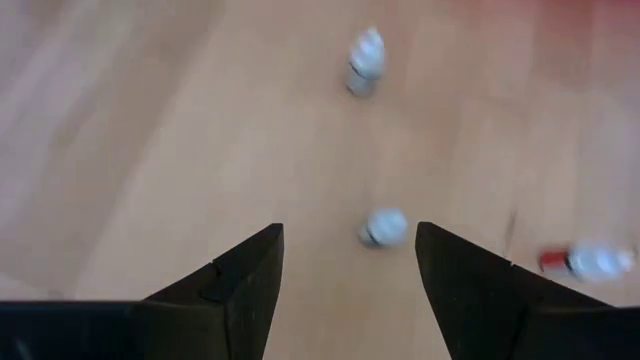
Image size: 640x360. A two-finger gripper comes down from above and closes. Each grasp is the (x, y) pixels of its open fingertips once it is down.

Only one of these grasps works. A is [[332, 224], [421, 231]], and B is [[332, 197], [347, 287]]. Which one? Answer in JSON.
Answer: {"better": "A", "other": "misses"}

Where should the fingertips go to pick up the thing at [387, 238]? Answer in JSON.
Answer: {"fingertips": [[328, 226], [425, 235]]}

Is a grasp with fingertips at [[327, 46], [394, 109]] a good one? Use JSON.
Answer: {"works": true}

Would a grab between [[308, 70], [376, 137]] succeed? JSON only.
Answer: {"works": false, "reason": "misses"}

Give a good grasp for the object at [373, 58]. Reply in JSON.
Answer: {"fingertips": [[331, 86], [387, 62]]}

